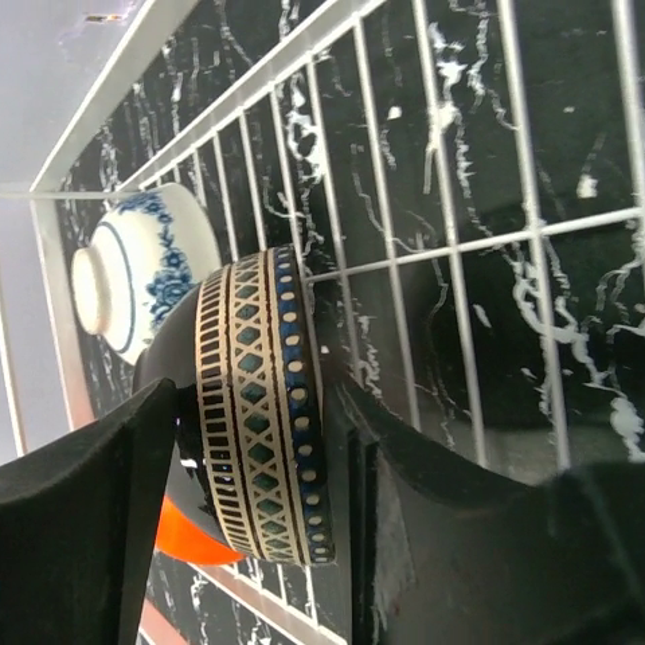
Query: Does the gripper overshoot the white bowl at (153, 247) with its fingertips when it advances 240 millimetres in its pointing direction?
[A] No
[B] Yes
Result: [B] Yes
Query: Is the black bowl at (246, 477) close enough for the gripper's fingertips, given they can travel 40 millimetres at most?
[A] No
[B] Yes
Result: [B] Yes
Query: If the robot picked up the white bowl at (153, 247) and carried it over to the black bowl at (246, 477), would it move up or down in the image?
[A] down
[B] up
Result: [A] down
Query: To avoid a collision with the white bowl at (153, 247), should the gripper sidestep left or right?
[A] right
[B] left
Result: [A] right
